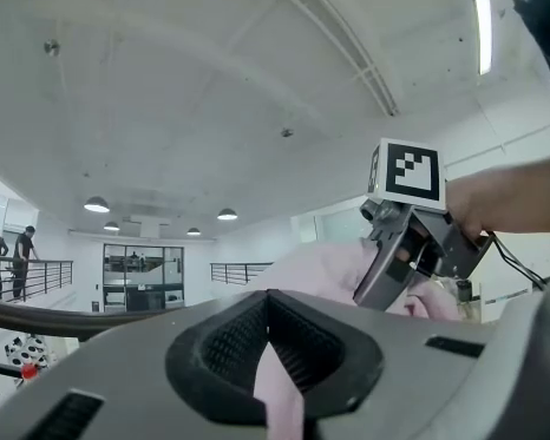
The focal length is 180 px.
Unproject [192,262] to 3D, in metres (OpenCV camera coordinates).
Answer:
(-3.287, 1.785, 6.769)

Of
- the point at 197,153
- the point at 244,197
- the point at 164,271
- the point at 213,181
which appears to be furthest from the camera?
the point at 164,271

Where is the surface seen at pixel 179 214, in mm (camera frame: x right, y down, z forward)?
(-3634, -170, 6288)

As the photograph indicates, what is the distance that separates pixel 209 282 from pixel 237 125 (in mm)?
6246

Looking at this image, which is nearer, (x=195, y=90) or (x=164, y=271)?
(x=195, y=90)

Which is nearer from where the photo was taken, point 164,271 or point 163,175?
point 163,175

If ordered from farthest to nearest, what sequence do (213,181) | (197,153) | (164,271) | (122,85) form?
(164,271) → (213,181) → (197,153) → (122,85)

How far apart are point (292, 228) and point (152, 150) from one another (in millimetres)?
3956

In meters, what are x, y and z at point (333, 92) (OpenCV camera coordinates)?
(1.011, -2.080, 2.459)

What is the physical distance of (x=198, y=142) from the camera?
3.292 m

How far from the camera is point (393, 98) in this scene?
7.490 feet

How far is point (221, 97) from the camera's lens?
233.6 centimetres

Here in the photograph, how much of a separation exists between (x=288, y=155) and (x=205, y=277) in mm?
5778

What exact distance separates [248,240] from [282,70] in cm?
495.5

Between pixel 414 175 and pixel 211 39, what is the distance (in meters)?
2.585

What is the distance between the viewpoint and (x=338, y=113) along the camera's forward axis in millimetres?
2968

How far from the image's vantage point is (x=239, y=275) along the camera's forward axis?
6.114 m

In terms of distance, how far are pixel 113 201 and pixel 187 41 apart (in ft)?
19.236

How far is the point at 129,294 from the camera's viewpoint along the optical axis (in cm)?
546.1

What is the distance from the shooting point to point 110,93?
1671 millimetres

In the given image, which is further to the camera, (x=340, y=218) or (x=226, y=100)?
(x=340, y=218)

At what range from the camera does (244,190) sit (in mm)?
5541

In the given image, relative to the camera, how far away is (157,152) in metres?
3.319
